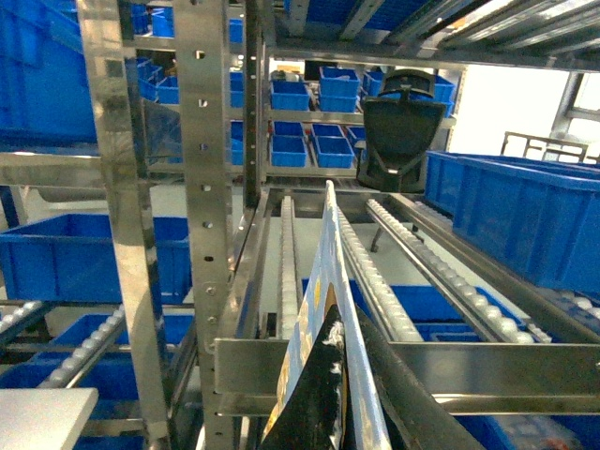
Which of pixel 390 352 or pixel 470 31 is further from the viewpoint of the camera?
pixel 470 31

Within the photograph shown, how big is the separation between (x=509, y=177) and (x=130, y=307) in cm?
64.7

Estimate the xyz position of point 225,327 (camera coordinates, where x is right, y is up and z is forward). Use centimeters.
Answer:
(-9.8, -11.0, 44.2)

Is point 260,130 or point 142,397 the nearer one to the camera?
point 142,397

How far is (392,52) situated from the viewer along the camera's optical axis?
42.39 inches

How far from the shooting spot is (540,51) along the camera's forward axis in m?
1.079

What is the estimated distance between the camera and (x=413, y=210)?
3.614ft

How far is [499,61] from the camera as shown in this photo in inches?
43.33

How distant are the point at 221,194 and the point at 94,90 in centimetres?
17.2

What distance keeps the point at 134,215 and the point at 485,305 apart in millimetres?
523

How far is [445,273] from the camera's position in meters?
0.721

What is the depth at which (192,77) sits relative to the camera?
410mm

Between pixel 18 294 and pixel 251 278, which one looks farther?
pixel 18 294

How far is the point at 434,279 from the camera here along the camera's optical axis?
2.442 feet

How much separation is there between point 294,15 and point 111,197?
694 mm

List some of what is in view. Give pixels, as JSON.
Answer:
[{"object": "white table", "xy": [42, 416]}]

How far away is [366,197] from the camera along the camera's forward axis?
50.68 inches

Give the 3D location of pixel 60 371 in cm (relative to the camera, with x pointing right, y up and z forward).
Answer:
(-45.5, -25.3, 68.4)
